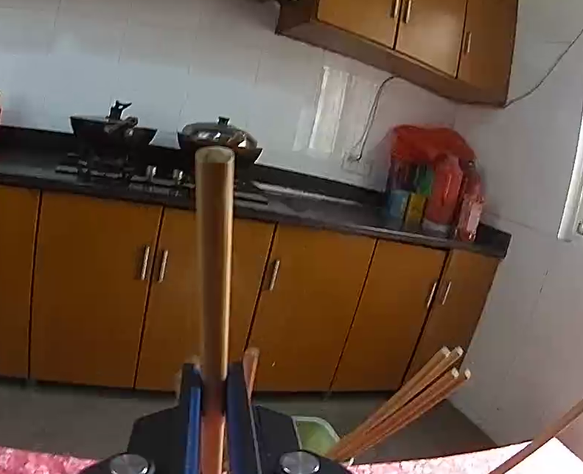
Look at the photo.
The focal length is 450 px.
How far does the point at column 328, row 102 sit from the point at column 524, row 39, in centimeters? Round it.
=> 111 centimetres
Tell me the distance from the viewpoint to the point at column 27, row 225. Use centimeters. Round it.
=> 119 centimetres
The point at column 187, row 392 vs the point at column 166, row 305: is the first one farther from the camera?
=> Nope
